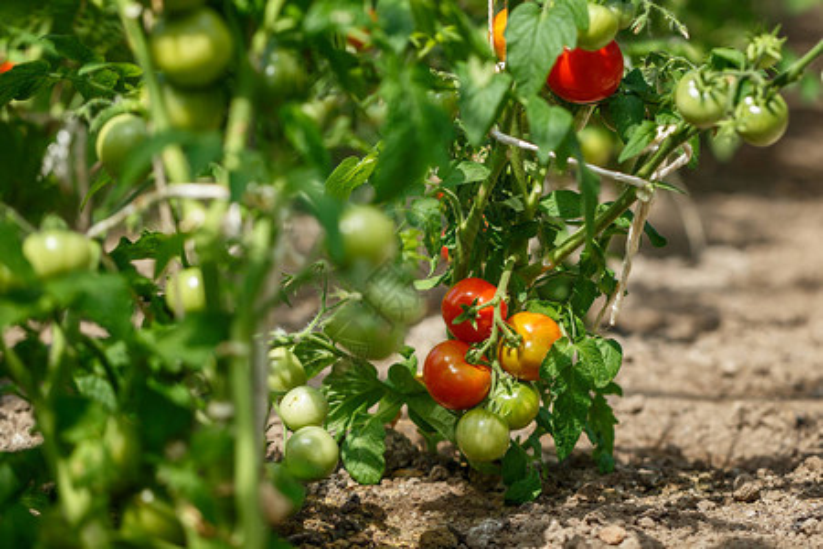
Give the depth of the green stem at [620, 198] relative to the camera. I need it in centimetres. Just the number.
115.4
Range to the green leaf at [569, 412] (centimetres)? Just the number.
115.7
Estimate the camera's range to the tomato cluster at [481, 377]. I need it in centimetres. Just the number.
117.0
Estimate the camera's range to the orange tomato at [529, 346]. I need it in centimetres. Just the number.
114.9
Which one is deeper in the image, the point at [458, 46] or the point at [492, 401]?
point at [492, 401]
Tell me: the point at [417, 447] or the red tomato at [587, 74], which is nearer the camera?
red tomato at [587, 74]
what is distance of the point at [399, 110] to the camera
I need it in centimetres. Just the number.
87.0
